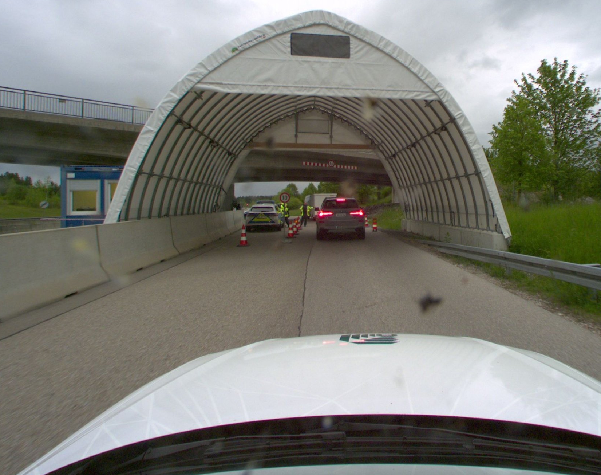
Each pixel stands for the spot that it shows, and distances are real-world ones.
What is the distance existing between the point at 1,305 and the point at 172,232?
19.4 feet

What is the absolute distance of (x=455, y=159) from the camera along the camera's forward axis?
1121 cm

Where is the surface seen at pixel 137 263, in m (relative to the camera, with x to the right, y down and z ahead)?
(-3.71, 0.54, 9.24)

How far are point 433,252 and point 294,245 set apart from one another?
497 cm

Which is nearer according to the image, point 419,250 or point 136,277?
point 136,277

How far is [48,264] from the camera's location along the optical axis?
6754 millimetres

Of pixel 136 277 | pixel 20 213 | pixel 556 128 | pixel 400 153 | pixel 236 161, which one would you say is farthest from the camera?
pixel 20 213

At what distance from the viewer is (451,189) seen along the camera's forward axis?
12531 mm

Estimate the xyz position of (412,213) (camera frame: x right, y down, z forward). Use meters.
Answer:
(6.27, -1.29, 18.85)

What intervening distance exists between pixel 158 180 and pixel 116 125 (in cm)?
1468

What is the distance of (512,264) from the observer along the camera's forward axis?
628 cm

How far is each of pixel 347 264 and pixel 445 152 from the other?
617 cm

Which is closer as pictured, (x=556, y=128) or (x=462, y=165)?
(x=462, y=165)

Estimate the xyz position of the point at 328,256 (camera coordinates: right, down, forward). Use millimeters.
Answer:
(855, 512, 10048)

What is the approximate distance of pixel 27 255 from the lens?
6342mm

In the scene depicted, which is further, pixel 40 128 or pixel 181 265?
pixel 40 128

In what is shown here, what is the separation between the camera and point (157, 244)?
1059cm

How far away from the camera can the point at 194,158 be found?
13.8 meters

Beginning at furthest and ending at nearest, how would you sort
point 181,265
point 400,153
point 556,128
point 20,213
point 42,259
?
point 20,213, point 556,128, point 400,153, point 181,265, point 42,259

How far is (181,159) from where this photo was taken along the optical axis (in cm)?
1281

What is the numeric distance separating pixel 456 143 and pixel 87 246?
1002cm

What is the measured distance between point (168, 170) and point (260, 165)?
58.9 feet

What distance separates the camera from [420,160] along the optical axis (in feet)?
47.5
